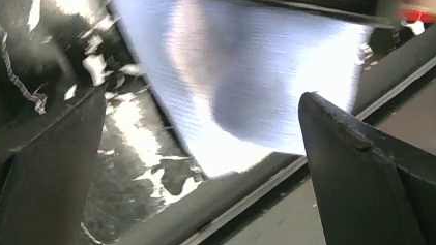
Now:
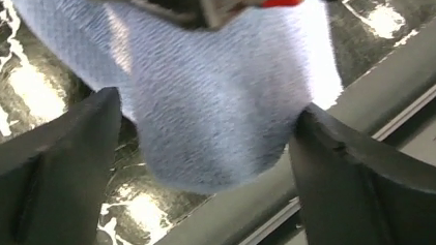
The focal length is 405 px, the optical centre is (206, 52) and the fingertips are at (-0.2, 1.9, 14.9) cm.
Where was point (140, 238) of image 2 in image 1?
[176, 189]
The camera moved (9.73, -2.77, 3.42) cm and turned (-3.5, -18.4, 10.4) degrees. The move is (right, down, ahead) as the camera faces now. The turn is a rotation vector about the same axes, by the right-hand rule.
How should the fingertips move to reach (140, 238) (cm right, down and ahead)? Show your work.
Match in image 1: (176, 189)
Lens distortion: small
With the camera's turn undone = (176, 189) rotated by (3.5, 18.4, -10.4) degrees = (331, 158)
Parallax in x = 331 - 140 = 191 px
Pixels from centre = 331 - 206 = 125 px
Depth = (focal length * move right - pixels from centre * move ahead) / parallax = (405 * 9.73 - 125 * 3.42) / 191 = (3940.65 - 427.5) / 191 = 3513.15 / 191 = 18.4 cm
Right of the camera = (x - centre x) * depth / focal length = (140 - 206) * 18.4 / 405 = -3.0 cm
Down from the camera = (y - centre y) * depth / focal length = (238 - 52) * 18.4 / 405 = 8.5 cm
From the fingertips = (right, down, depth) - fingertips = (-3.0, 8.5, 18.4) - (-0.2, 1.9, 14.9) = (-2.8, 6.6, 3.5) cm
Between the fingers? no
